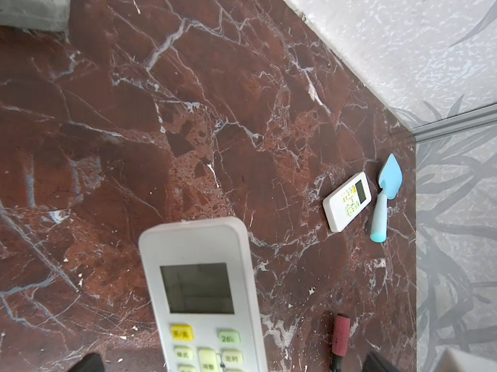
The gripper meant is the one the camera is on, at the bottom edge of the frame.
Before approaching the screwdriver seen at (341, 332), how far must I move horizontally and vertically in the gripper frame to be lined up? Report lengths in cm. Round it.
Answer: 17 to the right and 24 down
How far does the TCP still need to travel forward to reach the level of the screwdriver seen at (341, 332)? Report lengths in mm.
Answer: 225
